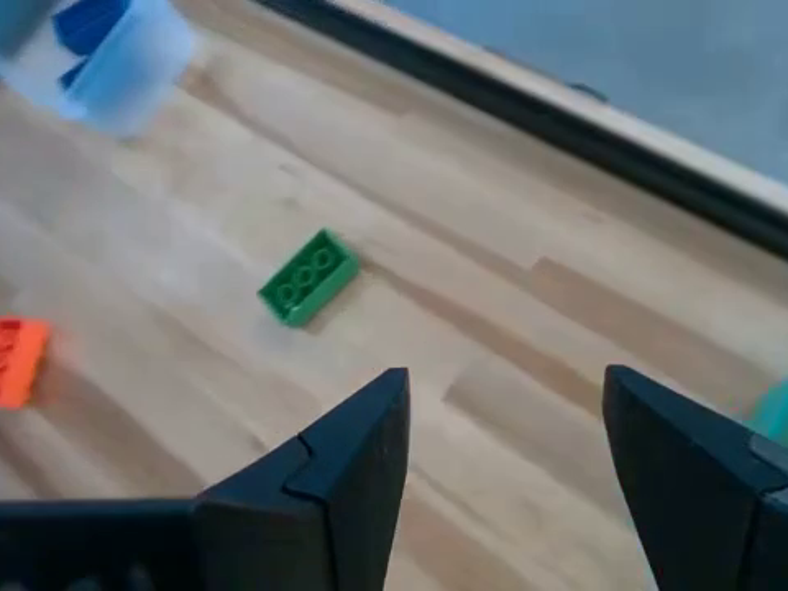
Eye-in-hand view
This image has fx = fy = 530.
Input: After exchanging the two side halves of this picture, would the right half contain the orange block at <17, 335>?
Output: Yes.
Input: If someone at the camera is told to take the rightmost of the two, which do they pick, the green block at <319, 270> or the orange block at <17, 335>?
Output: The green block.
